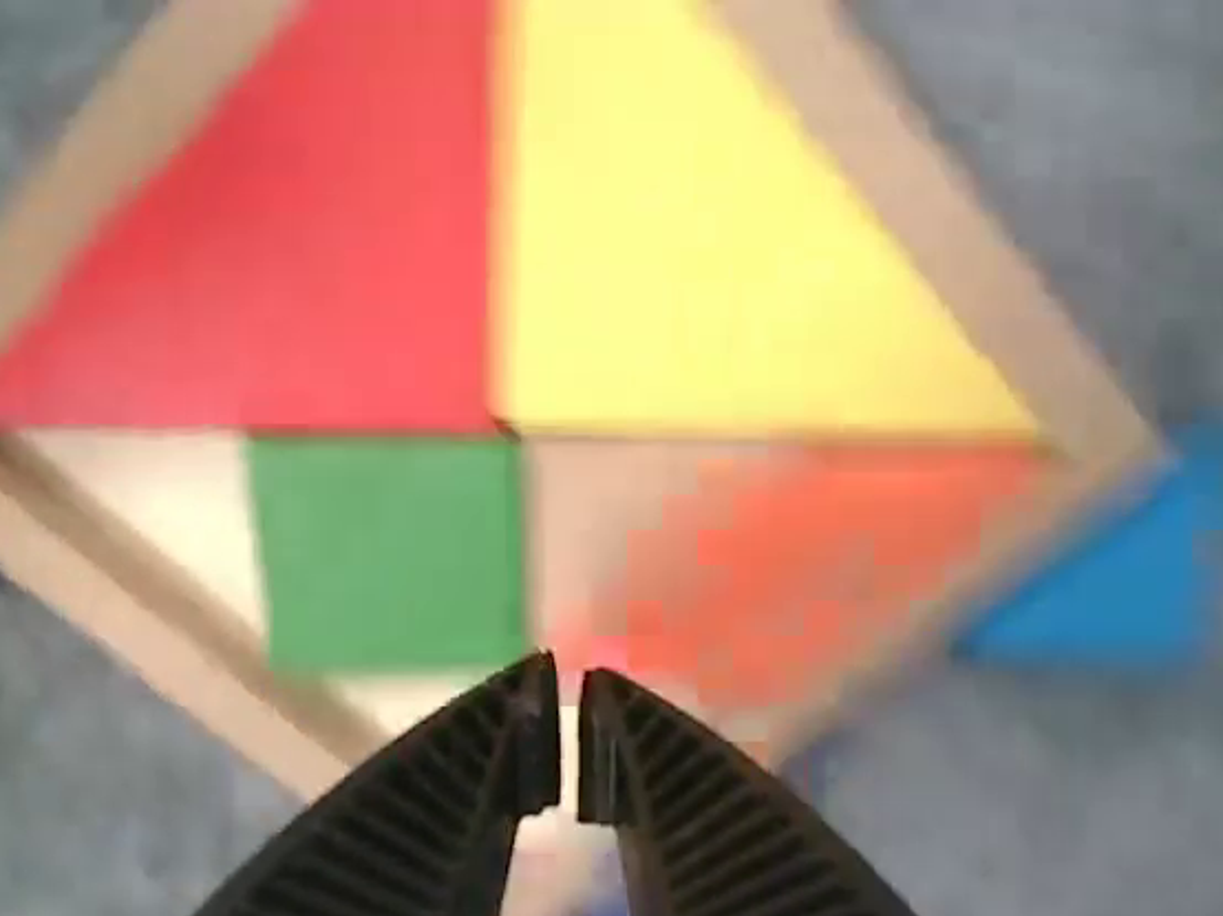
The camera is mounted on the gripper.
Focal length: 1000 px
1. Where along the depth axis is the yellow triangle located at (x=703, y=285), counting from the camera?
12.0 centimetres
2. For a two-finger grasp, how wide is the green square?
3.4 centimetres
